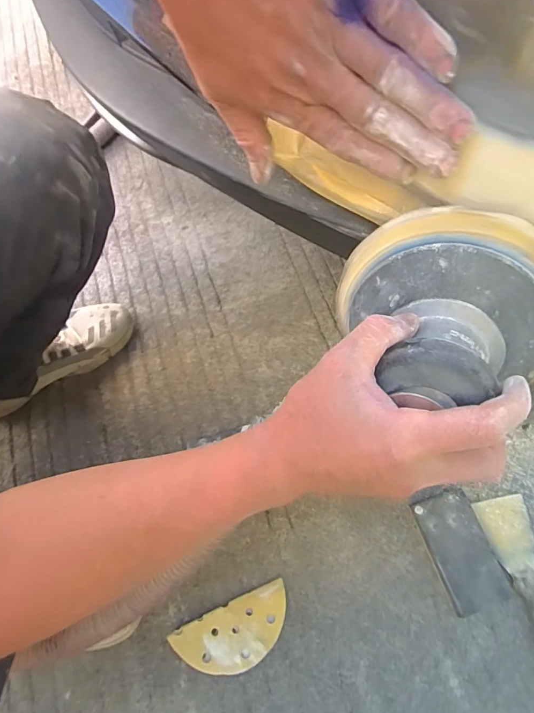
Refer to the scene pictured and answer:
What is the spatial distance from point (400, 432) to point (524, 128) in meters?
0.164

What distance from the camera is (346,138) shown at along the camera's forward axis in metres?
0.236

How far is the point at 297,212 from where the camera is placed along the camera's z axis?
0.329 meters

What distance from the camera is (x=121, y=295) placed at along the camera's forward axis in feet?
2.327

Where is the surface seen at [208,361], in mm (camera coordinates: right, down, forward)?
(-86, 10, 637)

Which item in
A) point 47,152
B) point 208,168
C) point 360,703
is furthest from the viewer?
point 360,703

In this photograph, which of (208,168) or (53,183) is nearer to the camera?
(53,183)

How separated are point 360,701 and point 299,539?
0.180 meters

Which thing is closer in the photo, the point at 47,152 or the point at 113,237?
the point at 47,152

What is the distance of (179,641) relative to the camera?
0.467m

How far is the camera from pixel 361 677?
44.0cm

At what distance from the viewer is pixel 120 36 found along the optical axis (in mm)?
406

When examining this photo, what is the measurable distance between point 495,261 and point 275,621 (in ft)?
1.483

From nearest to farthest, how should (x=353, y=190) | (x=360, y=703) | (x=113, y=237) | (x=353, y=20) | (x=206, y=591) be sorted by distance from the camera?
(x=353, y=20) < (x=353, y=190) < (x=360, y=703) < (x=206, y=591) < (x=113, y=237)

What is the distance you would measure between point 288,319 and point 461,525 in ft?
1.225

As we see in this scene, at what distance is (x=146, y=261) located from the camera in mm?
735

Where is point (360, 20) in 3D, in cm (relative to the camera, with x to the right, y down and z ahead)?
(4.4, -15.4, 20.2)

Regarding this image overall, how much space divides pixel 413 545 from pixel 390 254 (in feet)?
1.312

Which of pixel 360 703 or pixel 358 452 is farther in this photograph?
pixel 360 703

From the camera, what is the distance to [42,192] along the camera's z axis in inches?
12.63

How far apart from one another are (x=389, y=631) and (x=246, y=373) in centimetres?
37.6

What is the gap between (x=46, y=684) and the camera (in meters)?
0.483

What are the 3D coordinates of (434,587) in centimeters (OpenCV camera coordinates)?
(20.4, 28.0, 47.4)
